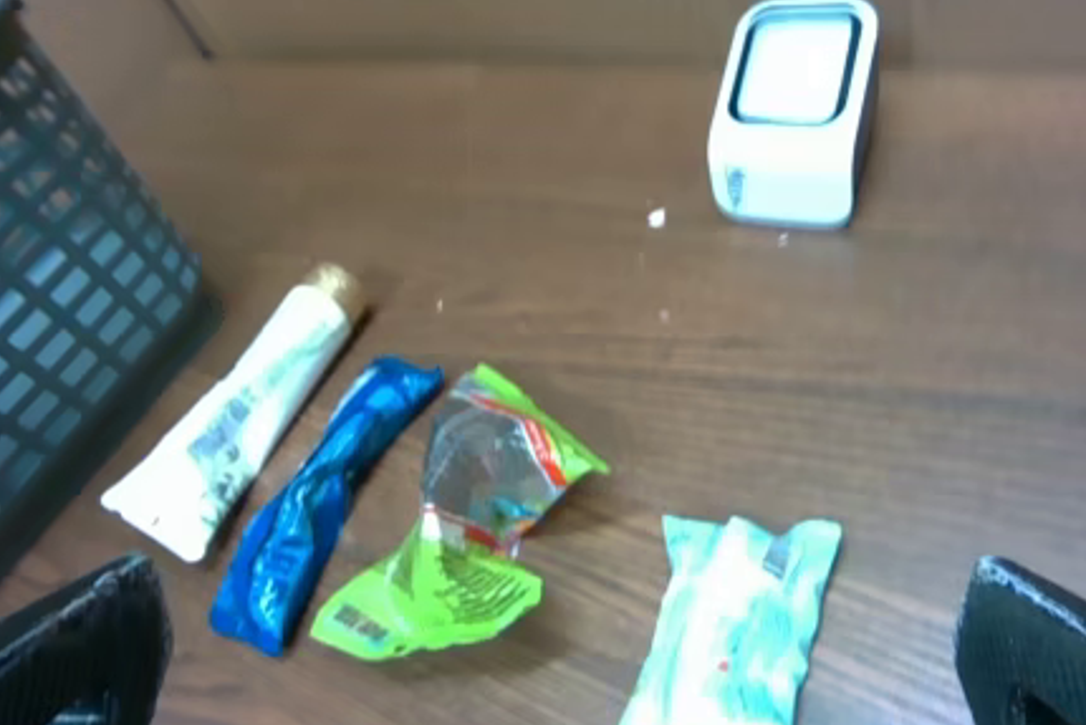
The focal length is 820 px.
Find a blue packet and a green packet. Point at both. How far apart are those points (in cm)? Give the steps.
Blue packet: at (289, 541), depth: about 46.4 cm
Green packet: at (433, 602), depth: about 39.9 cm
Gap in the image plane: about 9.2 cm
Depth gap = 46.4 - 39.9 = 6.5 cm
Total distance = sqrt(gap in the image plane^2 + depth gap^2) = sqrt(9.2^2 + 6.5^2) = 11.3 cm
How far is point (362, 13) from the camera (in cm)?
82.0
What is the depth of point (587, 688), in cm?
39.0
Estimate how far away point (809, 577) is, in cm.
36.9
